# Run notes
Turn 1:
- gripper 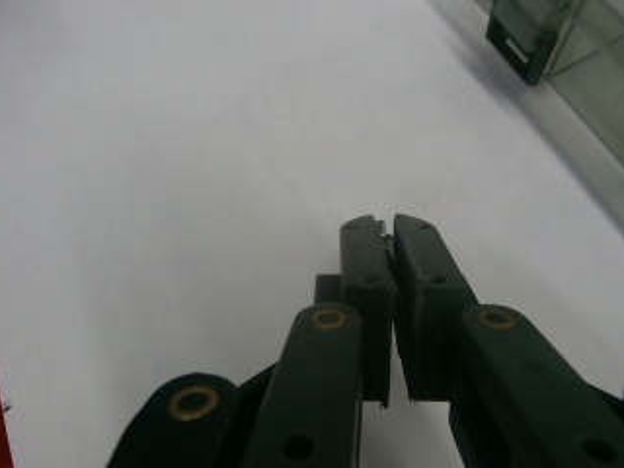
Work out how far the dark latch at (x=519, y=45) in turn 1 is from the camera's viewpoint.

0.133 m

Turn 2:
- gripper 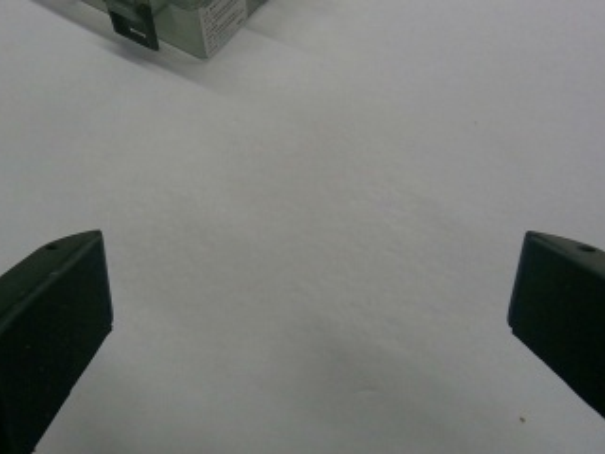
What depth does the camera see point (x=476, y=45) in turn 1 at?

0.157 m

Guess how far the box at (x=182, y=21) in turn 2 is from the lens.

0.186 m

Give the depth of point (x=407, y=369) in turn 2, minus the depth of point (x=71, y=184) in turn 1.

-0.028 m

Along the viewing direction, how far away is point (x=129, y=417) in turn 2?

0.137 m

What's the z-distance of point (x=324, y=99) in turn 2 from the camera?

0.200 m

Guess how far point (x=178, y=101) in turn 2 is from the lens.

0.196 m

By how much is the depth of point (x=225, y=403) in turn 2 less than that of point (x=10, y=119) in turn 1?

0.054 m

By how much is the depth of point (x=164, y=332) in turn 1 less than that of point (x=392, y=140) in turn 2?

0.043 m

